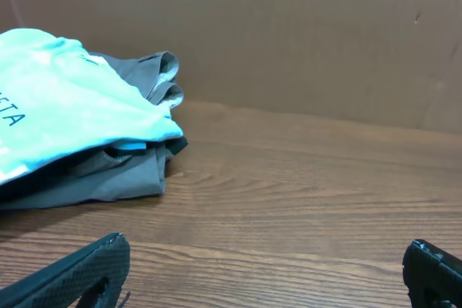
The sideways correction needed to align the end effector with the blue fabric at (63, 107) is 20.0 cm to the left.
The axial distance from the jaws to the blue fabric is 19.6 cm.
